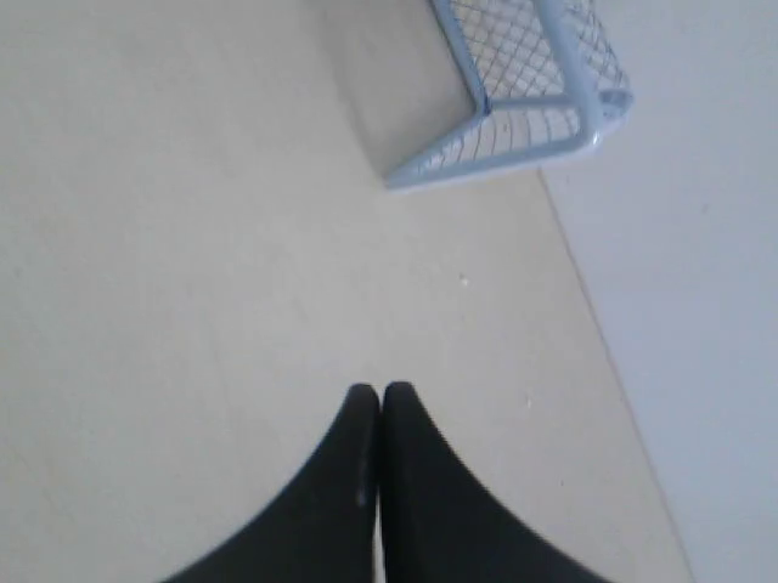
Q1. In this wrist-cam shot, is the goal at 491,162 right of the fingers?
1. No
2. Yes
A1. 2. Yes

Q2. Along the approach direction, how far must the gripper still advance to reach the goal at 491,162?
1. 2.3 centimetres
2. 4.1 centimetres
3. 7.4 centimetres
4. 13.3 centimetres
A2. 4. 13.3 centimetres

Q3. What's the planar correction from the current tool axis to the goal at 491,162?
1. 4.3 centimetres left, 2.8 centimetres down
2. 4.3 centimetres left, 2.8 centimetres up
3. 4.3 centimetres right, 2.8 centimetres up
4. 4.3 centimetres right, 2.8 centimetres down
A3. 3. 4.3 centimetres right, 2.8 centimetres up

